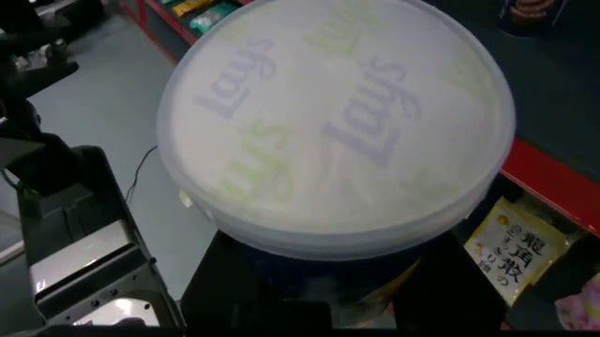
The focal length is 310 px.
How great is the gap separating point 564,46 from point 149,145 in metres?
1.688

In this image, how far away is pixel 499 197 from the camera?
70.5 centimetres

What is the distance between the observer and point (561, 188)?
301 millimetres

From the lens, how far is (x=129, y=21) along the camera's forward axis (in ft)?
7.535

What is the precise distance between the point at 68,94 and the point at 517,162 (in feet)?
7.846

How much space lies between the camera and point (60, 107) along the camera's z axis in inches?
74.72

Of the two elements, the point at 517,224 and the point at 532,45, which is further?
the point at 517,224

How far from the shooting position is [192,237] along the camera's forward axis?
1378 mm

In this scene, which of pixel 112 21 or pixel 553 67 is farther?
pixel 112 21

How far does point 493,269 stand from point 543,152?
15.86 inches

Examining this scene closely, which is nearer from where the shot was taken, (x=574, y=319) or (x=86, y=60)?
(x=574, y=319)

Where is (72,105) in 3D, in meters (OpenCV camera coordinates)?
(-1.384, -0.393, 1.888)

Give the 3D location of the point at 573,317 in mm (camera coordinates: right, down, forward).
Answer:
(486, 263, 539)

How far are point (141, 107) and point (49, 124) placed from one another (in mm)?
553

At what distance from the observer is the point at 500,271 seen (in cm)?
60.8

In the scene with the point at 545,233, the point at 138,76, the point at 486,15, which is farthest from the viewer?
the point at 138,76

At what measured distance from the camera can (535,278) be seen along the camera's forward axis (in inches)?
23.72

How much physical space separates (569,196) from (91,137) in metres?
2.036

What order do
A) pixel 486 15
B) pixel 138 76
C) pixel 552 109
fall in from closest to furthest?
pixel 552 109, pixel 486 15, pixel 138 76

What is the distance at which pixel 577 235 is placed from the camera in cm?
62.7

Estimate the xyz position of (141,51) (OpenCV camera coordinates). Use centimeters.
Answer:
(-106.3, -79.8, 208.5)

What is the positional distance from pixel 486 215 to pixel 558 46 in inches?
16.34

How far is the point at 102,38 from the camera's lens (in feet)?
7.275
